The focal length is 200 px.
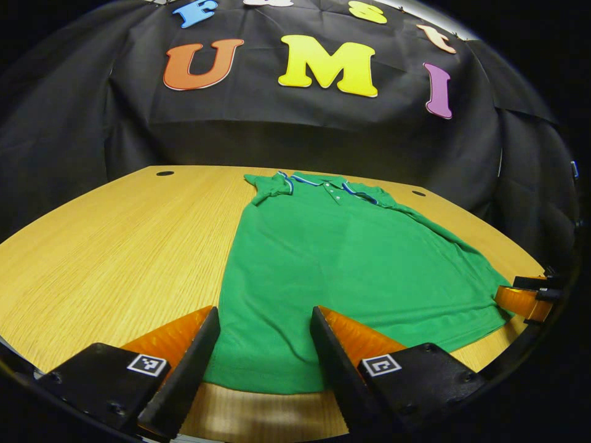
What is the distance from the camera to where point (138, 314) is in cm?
10.4

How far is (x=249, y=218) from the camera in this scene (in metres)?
0.275

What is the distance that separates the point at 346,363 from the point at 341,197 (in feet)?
1.241

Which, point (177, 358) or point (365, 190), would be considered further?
point (365, 190)

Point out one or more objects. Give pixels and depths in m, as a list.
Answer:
- wooden table (125, 247): 0.170 m
- green shirt (348, 264): 0.209 m

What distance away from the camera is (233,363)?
0.092m

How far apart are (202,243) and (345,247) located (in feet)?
0.569

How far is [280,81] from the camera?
478 mm

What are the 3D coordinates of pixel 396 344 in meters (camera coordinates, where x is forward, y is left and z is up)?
(0.081, -0.060, -0.078)

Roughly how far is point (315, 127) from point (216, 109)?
0.322 metres

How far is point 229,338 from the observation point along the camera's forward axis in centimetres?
11.2

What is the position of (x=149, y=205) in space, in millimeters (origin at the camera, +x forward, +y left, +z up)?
(276, 254, 35)

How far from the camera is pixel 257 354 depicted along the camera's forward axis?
4.05 inches

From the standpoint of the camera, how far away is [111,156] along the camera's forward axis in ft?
1.499

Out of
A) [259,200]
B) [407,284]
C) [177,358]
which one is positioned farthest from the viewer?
[259,200]

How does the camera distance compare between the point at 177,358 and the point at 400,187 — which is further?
the point at 400,187

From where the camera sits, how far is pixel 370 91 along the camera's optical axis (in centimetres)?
49.9

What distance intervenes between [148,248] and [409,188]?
750 mm
